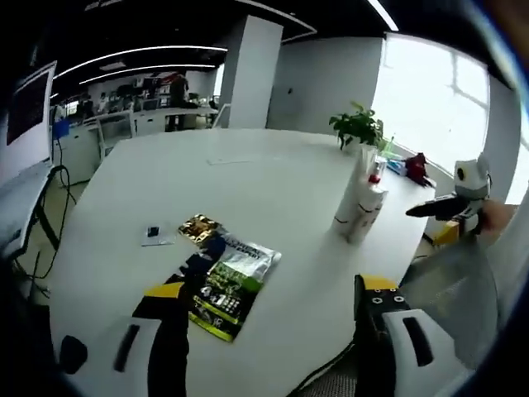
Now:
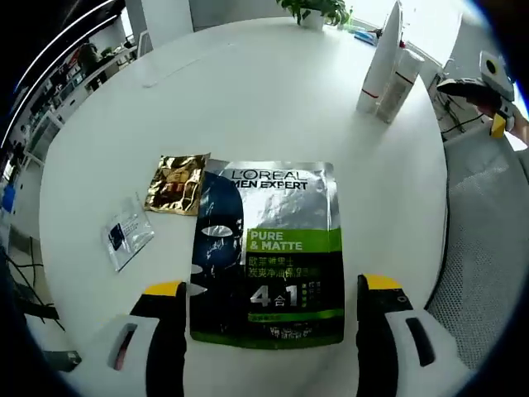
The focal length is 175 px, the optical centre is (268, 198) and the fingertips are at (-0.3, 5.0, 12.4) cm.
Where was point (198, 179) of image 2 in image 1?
[210, 232]
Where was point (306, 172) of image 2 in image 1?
[263, 252]
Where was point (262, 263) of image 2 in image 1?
[216, 278]
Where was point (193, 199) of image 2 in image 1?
[202, 239]
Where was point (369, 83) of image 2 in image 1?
[340, 211]
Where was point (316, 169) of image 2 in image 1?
[270, 253]
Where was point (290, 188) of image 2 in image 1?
[250, 255]
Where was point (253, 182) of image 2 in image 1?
[234, 245]
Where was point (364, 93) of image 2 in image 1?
[335, 218]
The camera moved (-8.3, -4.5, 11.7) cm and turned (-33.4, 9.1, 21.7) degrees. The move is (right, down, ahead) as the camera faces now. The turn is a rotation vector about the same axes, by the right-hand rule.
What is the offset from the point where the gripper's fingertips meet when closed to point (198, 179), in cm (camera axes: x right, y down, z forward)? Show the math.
Same point in image 1: (210, 232)
Lens distortion: small
Without the rotation = (210, 232) rotated by (33.4, -9.1, -21.7) degrees = (174, 155)
Parallax in x = 174 - 198 = -24 px
Pixels from centre = 174 - 268 = -94 px
Depth = (focal length · move right - pixels from centre · move ahead) / parallax = (175 · (-8.3) - (-94) · 11.7) / (-24) = (-1452.5 - (-1099.8)) / (-24) = -352.7 / (-24) = 14.7 cm
Right of the camera ≈ -6.1 cm
Down from the camera ≈ -1.6 cm
Offset = (right, down, depth) - fingertips = (-6.1, -1.6, 14.7) - (-0.3, 5.0, 12.4) = (-5.8, -6.6, 2.3) cm
Between the fingers? no
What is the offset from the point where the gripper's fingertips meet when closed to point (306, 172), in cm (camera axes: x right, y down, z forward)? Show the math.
Same point in image 1: (263, 252)
Lens distortion: small
Without the rotation = (263, 252) rotated by (33.4, -9.1, -21.7) degrees = (236, 153)
Parallax in x = 236 - 306 = -70 px
Pixels from centre = 236 - 268 = -32 px
Depth = (focal length · move right - pixels from centre · move ahead) / parallax = (175 · (-8.3) - (-32) · 11.7) / (-70) = (-1452.5 - (-374.4)) / (-70) = -1078.1 / (-70) = 15.4 cm
Right of the camera = (x - centre x) · depth / focal length = (306 - 268) · 15.4 / 175 = 3.3 cm
Down from the camera = (y - centre y) · depth / focal length = (172 - 198) · 15.4 / 175 = -2.3 cm
Offset = (right, down, depth) - fingertips = (3.3, -2.3, 15.4) - (-0.3, 5.0, 12.4) = (3.6, -7.3, 3.0) cm
Between the fingers? no
